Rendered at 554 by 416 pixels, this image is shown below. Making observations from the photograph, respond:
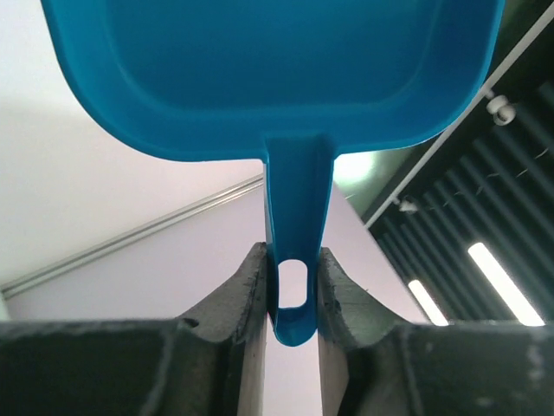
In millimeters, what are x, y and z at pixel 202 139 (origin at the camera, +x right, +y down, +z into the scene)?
(-21, -20, 109)

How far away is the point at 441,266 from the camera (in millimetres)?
2524

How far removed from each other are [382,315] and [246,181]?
107.2cm

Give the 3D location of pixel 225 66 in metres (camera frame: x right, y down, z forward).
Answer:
(-0.016, -0.043, 0.114)

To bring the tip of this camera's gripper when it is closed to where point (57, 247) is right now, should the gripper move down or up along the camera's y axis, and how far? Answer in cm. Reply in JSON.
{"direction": "down", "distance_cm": 7.5}

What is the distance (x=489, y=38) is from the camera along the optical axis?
10.5 centimetres

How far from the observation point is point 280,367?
95.0cm

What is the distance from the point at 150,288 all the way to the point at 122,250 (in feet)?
0.44

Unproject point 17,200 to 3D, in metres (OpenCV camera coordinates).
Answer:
(-0.472, -0.013, 0.705)

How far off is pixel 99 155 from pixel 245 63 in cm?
68.2

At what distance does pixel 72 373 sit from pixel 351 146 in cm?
9.2

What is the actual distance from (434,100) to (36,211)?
829 millimetres

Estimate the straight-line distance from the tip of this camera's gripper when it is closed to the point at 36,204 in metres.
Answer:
0.76

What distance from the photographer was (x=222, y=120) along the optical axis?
116mm

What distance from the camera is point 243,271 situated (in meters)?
0.11

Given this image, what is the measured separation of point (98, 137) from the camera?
67.3cm

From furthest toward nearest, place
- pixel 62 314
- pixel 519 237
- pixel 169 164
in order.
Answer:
pixel 519 237
pixel 62 314
pixel 169 164

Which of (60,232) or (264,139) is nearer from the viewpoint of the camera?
(264,139)

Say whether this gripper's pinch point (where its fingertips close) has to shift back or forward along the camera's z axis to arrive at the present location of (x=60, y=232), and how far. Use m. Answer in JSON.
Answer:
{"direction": "forward", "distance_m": 0.715}

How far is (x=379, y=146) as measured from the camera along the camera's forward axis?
110 millimetres

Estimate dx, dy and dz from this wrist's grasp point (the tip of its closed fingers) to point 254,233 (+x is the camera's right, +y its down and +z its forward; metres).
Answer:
(-0.074, 0.057, 0.951)

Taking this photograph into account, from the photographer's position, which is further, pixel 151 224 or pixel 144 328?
pixel 151 224

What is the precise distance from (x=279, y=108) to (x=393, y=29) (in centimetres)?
4.4

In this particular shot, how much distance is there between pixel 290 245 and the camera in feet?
0.40

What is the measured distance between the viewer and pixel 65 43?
3.53 inches

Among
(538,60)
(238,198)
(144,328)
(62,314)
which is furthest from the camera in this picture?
(538,60)

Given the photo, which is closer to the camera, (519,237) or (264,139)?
(264,139)
